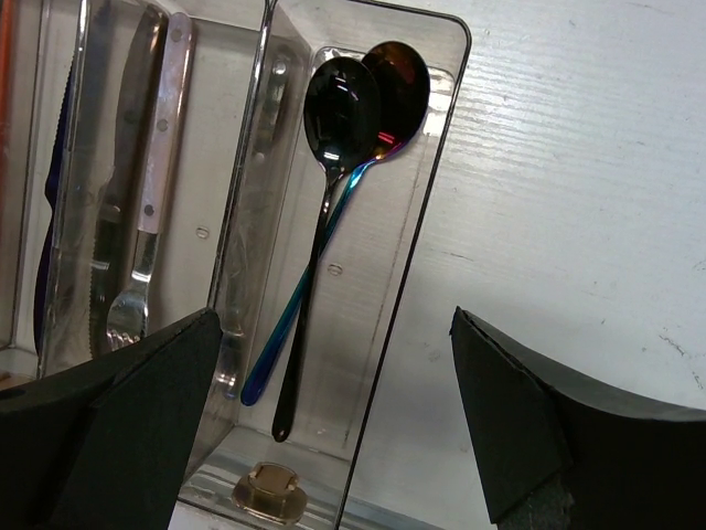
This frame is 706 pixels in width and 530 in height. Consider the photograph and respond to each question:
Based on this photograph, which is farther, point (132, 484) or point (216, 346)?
point (216, 346)

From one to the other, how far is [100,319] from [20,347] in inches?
3.47

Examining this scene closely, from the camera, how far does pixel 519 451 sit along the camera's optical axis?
9.1 centimetres

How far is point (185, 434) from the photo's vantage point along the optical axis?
0.12 meters

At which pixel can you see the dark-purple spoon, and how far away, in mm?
(342, 105), 194 mm

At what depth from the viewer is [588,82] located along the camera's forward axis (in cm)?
20.2

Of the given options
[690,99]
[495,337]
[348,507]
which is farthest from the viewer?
[348,507]

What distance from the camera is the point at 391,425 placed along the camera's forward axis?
246 mm

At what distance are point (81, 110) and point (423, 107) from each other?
15.2 cm

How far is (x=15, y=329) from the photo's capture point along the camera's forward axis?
279mm

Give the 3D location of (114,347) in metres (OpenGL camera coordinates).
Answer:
(-0.137, -0.043, -0.246)

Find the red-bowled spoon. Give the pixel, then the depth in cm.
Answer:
(403, 72), 19.1 cm

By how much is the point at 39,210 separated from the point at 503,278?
277 mm

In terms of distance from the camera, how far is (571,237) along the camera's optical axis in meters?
0.21

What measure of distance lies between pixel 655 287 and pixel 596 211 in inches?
1.88

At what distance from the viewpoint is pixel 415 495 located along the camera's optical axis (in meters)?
0.25

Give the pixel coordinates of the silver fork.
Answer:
(138, 265)

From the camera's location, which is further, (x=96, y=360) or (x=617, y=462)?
(x=96, y=360)

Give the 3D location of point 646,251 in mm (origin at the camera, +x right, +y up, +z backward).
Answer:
(143, 10, -209)

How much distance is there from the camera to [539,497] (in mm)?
81
